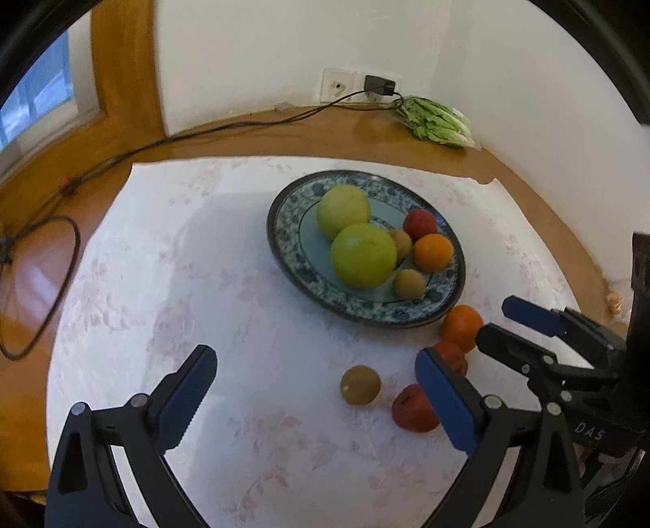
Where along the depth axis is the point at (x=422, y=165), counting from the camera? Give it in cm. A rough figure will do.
The depth is 35 cm.
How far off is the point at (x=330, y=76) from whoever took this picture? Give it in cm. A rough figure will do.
Roughly 41 cm from the viewpoint.
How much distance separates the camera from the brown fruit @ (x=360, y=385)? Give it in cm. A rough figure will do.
The camera is 13 cm from the brown fruit @ (x=360, y=385).
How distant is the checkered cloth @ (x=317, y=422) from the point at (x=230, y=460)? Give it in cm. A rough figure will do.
I can't see the checkered cloth here.
